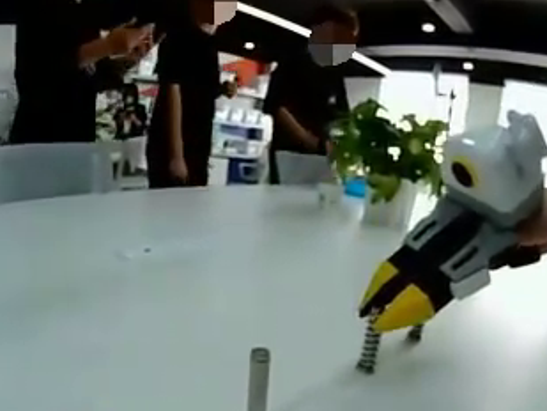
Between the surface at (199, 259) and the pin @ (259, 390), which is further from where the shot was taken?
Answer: the surface at (199, 259)
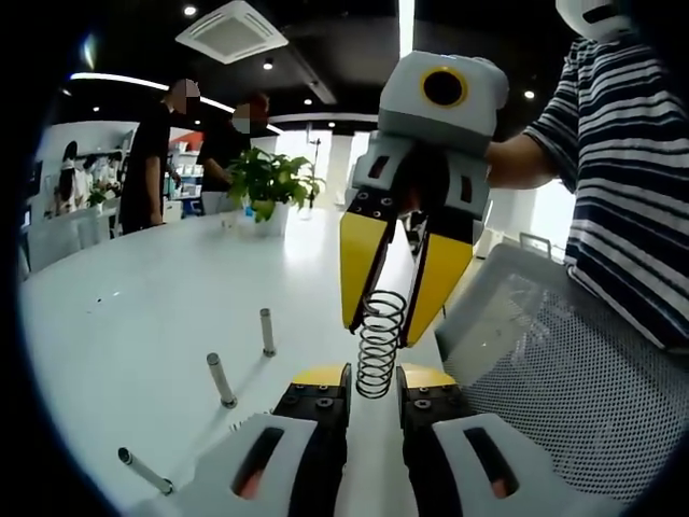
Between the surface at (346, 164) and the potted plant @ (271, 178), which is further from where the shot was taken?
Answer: the surface at (346, 164)
